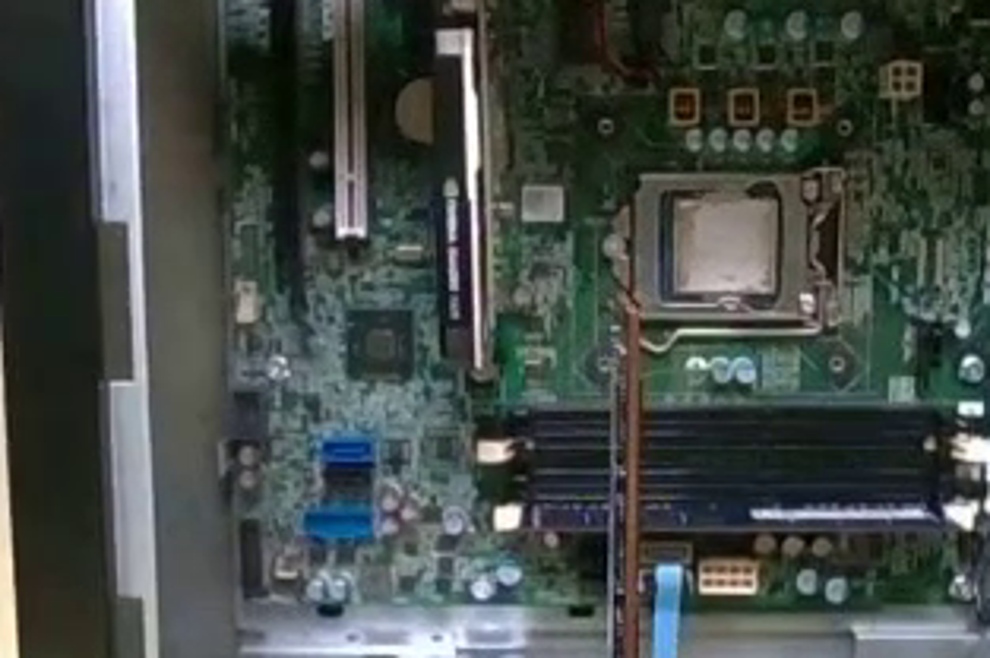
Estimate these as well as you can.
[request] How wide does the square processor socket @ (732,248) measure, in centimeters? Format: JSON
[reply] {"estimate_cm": 6.6}
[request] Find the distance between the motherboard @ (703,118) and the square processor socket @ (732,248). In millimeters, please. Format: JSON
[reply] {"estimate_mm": 42}
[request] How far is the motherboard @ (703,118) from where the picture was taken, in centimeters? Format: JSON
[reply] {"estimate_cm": 39.1}
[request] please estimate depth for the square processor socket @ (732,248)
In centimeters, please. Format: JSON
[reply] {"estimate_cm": 39.1}
